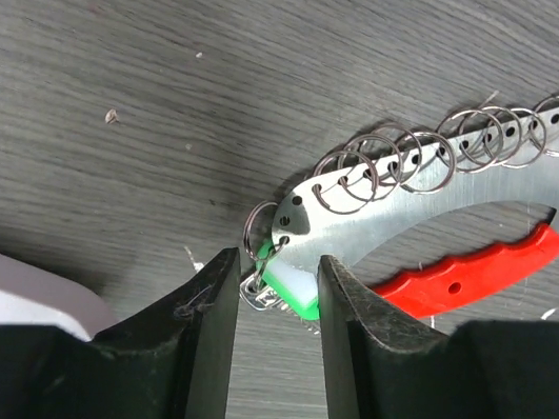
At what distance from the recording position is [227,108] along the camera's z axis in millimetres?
136

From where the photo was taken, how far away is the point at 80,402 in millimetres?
42

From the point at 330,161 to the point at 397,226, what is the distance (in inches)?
1.68

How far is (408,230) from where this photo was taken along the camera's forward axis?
0.572 feet

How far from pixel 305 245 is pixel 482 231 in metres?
0.083

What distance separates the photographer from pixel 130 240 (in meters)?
0.151

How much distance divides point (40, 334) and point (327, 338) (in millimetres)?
95

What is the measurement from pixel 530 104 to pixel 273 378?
0.539 ft

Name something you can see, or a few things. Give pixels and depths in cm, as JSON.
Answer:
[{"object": "green key", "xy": [291, 282], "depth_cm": 16.9}]

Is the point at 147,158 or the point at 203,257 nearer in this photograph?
the point at 147,158

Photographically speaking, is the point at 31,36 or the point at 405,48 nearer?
the point at 31,36

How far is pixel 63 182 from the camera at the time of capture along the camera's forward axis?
0.449 ft

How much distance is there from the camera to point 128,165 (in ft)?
0.454

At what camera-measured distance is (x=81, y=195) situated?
0.459ft

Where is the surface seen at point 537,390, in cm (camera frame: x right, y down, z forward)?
(2.0, 1.4, 3.1)

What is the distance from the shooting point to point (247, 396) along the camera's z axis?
7.99 inches

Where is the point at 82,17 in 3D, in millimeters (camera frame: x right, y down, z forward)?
(-56, -54, 117)

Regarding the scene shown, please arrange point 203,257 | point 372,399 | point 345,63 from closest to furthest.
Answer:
point 372,399 < point 345,63 < point 203,257
